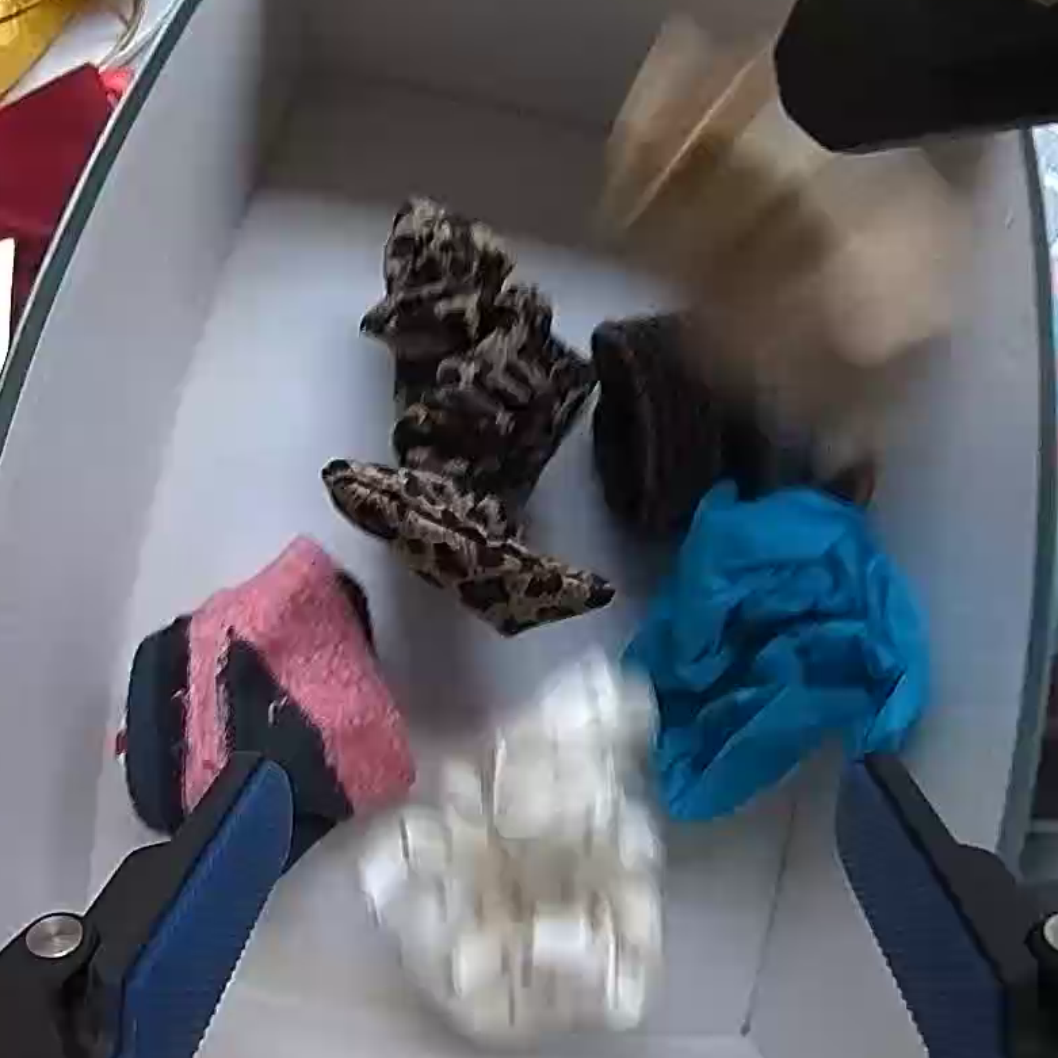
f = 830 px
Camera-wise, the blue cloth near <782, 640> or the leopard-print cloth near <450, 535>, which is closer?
The leopard-print cloth
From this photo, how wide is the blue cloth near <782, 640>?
6.5 cm
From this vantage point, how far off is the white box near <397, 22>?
20.6 cm
